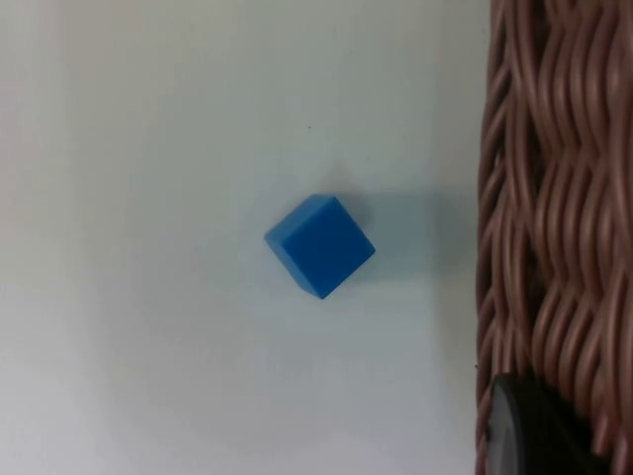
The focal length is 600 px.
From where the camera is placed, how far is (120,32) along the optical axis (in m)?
0.24

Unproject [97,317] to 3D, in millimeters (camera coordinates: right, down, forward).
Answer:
(-88, 27, 242)

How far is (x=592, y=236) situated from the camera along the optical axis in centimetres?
10.8

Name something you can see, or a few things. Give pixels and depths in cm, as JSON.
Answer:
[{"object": "small blue cube", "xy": [318, 246], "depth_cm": 24.4}]

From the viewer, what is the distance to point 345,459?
11.00 inches

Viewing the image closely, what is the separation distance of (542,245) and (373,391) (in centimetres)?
17.3

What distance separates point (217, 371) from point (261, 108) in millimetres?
113

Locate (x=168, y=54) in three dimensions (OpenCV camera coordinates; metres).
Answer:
(-0.060, -0.077, 0.243)

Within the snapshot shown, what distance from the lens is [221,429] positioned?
26.1 cm

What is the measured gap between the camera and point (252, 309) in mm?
261

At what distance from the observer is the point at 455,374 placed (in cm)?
29.4

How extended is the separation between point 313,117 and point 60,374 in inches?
5.77

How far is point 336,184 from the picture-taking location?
0.27 metres

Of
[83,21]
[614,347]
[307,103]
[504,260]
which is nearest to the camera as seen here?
[614,347]

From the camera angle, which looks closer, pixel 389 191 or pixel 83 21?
pixel 83 21

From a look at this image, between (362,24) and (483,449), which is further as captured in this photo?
(362,24)

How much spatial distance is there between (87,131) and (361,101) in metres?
0.12

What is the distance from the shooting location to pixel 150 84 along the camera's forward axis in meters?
0.24
